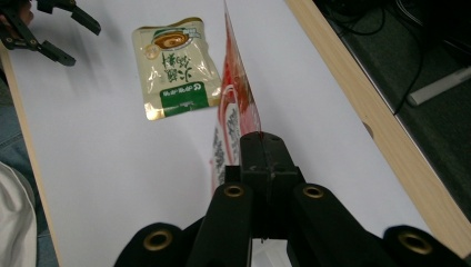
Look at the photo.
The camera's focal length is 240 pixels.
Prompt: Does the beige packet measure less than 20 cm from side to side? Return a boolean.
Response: true

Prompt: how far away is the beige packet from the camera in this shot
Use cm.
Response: 40.9 cm

